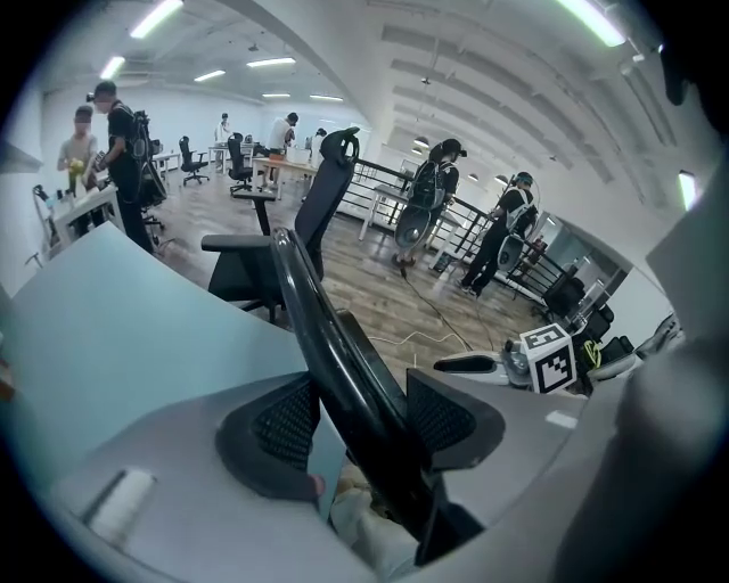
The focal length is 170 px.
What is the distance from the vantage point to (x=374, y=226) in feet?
9.861

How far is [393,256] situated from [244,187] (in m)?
3.057

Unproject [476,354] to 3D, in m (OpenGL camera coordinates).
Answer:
(0.189, -0.112, -0.244)

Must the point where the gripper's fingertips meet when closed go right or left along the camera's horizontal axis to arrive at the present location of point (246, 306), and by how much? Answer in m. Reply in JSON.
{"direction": "left", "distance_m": 0.727}

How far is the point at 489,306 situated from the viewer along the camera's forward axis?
214.5cm

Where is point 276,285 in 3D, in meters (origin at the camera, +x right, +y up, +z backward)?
(-0.393, 0.009, -0.732)

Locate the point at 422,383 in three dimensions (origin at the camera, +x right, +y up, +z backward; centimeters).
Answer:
(3.3, -5.3, -8.5)

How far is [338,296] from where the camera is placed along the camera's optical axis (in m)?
1.459

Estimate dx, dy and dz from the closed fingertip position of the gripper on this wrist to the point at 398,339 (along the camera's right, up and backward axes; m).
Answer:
(0.267, -0.358, -1.183)

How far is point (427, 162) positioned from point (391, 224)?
5.120 feet

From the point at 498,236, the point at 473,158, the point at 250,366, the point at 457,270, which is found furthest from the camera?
the point at 473,158

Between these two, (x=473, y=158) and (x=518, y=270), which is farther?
(x=473, y=158)

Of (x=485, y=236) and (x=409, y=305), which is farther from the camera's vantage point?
(x=485, y=236)

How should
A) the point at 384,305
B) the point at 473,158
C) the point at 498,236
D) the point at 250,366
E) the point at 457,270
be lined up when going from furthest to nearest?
the point at 473,158
the point at 457,270
the point at 498,236
the point at 384,305
the point at 250,366

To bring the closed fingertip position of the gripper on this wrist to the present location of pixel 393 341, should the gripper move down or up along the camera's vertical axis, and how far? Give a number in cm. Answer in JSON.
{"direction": "down", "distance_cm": 35.9}

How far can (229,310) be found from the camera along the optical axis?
0.275 metres

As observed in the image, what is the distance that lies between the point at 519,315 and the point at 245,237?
359.5cm

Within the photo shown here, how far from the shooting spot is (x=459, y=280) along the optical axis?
244.2 centimetres

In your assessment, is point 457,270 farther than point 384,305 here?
Yes

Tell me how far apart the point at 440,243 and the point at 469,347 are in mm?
2149

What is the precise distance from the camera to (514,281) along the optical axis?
310.4 centimetres

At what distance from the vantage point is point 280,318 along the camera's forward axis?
3.694 ft

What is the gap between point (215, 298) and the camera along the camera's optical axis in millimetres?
280

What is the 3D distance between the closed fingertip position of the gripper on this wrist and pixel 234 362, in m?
0.241

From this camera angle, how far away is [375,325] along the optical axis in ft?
4.401

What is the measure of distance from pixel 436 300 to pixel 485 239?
1.160m

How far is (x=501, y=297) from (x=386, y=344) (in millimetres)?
2625
